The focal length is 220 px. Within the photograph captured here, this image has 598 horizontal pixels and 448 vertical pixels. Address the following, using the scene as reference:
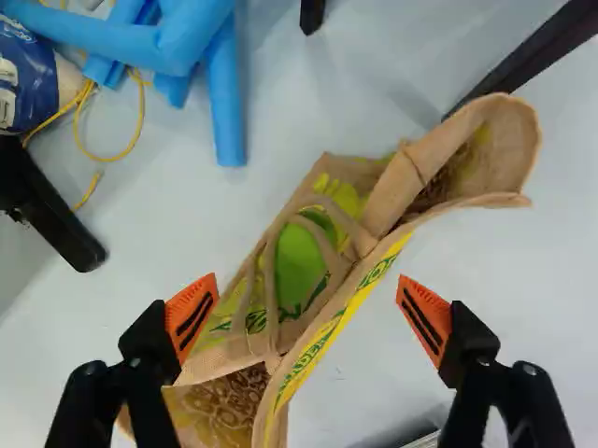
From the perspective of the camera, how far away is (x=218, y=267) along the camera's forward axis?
19.80 inches

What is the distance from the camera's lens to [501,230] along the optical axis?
475 mm

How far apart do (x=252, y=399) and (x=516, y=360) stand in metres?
0.583

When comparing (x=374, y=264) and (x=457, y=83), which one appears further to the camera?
(x=457, y=83)

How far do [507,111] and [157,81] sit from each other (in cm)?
55.7

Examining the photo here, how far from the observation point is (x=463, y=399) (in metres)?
0.088

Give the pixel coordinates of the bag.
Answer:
(320, 351)

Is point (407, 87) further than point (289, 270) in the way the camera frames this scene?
Yes

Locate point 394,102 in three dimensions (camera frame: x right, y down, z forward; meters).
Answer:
(0.183, -0.274, 0.462)

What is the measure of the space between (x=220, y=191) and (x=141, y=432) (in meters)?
0.462

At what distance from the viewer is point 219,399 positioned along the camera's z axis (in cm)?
28.4

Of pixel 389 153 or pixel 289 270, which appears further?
pixel 389 153

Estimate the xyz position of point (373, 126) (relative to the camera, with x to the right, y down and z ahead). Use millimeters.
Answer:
(139, -225, 467)

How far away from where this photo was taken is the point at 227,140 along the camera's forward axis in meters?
0.420

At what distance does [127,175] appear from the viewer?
49.4cm

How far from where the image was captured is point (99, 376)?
9.9cm

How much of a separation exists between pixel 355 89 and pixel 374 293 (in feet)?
1.443

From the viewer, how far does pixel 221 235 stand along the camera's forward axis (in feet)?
1.631
